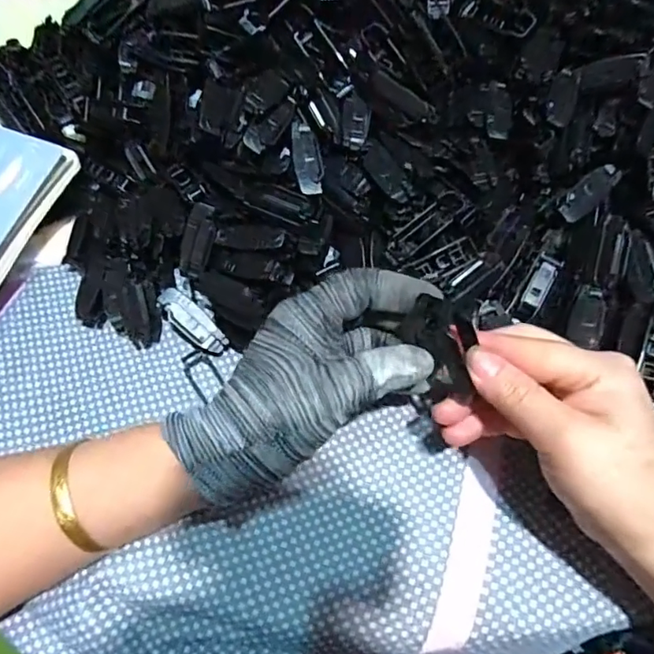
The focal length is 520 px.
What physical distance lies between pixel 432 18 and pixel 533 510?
0.990 feet

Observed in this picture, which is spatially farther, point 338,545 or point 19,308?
point 19,308

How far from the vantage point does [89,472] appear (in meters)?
0.232

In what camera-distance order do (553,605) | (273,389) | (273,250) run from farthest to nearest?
(273,250), (553,605), (273,389)

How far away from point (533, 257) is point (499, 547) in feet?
0.559

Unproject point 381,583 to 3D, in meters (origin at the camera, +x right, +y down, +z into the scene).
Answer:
(0.028, 0.129, 0.262)

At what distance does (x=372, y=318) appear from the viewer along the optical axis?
0.892ft

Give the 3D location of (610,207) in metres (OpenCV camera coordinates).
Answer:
(0.173, -0.073, 0.318)

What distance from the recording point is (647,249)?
0.311 metres

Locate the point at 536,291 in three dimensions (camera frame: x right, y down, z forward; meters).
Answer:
(0.129, -0.022, 0.319)

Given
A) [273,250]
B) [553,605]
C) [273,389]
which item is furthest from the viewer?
[273,250]

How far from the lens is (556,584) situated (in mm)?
262

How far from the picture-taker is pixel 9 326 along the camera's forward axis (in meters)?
0.332

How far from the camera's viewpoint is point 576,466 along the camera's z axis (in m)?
0.202

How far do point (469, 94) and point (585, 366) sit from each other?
7.42 inches

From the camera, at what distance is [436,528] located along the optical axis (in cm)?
27.4

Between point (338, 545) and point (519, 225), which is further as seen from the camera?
point (519, 225)

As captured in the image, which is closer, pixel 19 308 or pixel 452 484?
pixel 452 484

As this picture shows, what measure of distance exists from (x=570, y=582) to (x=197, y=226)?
0.281 m

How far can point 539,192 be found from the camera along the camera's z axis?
324 millimetres

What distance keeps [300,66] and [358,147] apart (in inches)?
2.36

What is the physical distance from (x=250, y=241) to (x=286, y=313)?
0.094 meters

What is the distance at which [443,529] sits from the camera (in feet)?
0.899
